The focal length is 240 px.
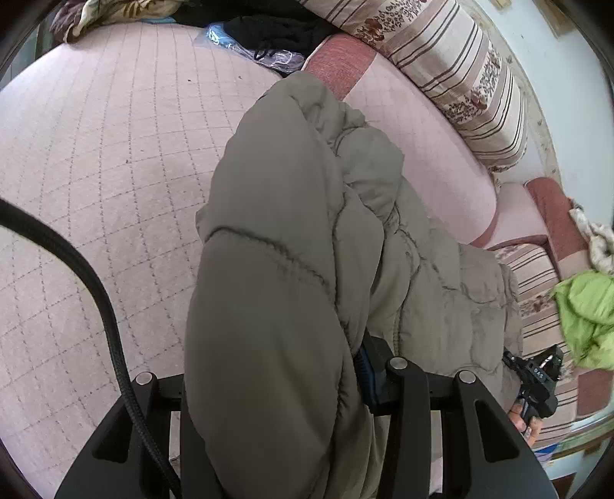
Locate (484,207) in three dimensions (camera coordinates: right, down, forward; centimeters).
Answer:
(58.6, -15.7, 60.1)

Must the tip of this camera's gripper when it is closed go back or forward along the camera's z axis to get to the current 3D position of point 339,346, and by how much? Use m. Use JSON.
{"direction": "back", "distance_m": 0.053}

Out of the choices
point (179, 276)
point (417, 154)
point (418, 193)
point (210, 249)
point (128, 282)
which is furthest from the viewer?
point (418, 193)

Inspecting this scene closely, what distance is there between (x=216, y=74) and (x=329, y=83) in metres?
0.23

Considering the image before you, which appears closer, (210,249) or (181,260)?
(210,249)

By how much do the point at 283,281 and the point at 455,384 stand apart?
0.07 m

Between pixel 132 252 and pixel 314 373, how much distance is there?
0.584ft

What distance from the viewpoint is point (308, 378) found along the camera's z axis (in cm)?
6.6

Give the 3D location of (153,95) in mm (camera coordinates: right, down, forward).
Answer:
(-205, -214, 211)

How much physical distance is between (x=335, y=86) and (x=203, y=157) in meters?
0.34

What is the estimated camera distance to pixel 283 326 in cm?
6.9

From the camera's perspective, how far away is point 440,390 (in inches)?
2.46

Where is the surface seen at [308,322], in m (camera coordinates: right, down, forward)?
(0.001, 0.022, 0.074)

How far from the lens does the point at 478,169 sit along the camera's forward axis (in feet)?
1.81

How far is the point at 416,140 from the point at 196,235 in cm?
50.8

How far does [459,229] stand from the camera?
64.4 cm

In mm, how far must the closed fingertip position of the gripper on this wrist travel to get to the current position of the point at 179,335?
111

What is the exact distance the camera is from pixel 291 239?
0.08m

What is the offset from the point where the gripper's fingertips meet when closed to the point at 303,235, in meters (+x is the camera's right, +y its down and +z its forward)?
(-0.001, -0.041, -0.047)

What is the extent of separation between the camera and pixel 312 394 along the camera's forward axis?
0.212 feet

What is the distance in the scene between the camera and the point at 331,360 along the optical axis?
0.239 ft

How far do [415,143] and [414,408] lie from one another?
561 millimetres

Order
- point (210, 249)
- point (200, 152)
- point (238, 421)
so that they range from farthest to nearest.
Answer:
point (200, 152) → point (210, 249) → point (238, 421)

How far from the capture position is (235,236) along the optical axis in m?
0.08

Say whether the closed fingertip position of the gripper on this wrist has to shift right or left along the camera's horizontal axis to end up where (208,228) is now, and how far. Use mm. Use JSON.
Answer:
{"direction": "left", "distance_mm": 35}

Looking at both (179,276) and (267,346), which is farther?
(179,276)

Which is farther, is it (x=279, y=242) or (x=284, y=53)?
(x=284, y=53)
